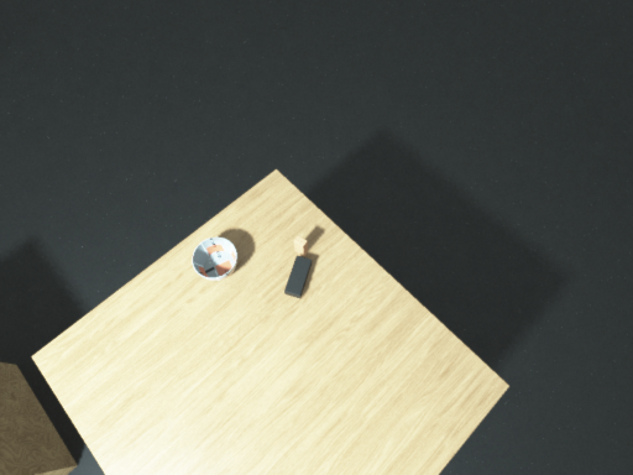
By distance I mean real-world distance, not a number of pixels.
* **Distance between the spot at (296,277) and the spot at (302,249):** 7 centimetres
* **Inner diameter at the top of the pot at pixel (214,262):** 10 centimetres
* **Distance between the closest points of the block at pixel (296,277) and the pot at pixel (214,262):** 13 centimetres
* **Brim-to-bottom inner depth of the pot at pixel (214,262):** 5 centimetres
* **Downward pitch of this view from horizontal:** 66 deg
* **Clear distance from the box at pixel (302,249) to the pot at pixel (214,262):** 14 centimetres
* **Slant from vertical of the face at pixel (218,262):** 90 deg
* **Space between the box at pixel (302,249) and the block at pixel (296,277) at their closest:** 1 centimetre
